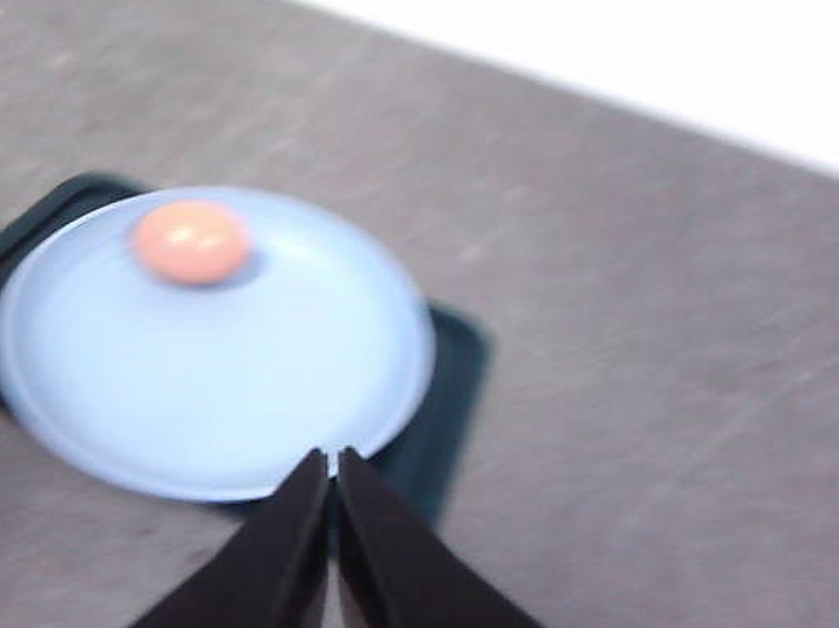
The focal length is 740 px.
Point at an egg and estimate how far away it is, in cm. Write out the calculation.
Location: (190, 241)
Endpoints: (133, 242), (249, 242)
Apparent size = 249 - 133 = 116 px
True size ≈ 5.9 cm
Distance from the camera = focal length × true size / apparent size = 740 × 5.9 / 116 = 37.6 cm
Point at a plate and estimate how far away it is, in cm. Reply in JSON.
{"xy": [172, 391], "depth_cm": 34.3}
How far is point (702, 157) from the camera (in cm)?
61.2
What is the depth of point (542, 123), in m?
0.606
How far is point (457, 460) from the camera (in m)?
0.348
